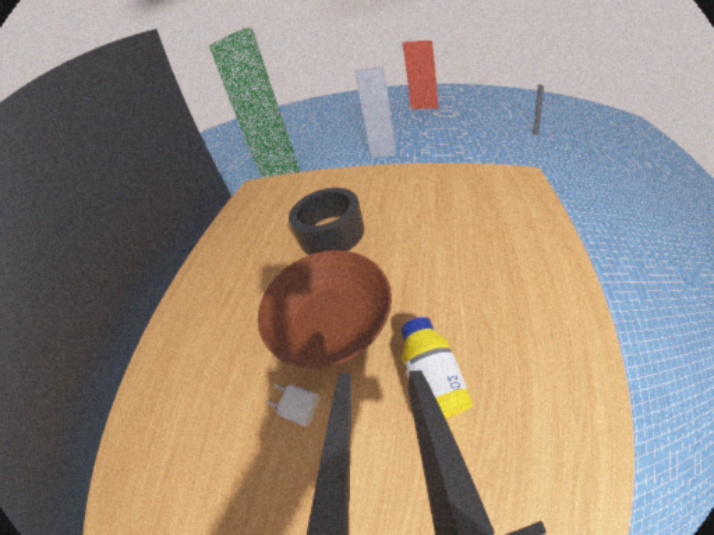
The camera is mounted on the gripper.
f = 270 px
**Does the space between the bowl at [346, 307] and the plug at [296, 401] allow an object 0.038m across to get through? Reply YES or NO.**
NO

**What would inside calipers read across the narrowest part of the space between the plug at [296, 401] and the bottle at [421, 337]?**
0.085m

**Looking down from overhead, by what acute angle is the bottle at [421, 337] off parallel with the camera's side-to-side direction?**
79 deg

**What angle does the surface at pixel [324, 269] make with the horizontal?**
46 deg

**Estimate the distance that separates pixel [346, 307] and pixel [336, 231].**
0.096m

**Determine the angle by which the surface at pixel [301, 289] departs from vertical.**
54 deg

